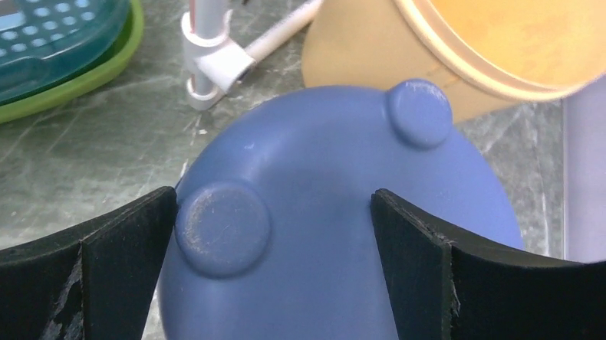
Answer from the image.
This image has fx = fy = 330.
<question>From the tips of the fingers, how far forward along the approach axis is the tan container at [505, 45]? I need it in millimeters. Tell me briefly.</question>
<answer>251 mm along the approach axis.</answer>
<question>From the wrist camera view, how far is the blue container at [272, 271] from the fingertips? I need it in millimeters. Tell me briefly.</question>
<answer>33 mm, roughly.</answer>
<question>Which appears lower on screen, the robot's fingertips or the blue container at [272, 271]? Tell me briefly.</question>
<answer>The blue container at [272, 271] is lower in the photo.</answer>
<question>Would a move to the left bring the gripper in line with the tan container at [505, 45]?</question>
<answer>No.</answer>
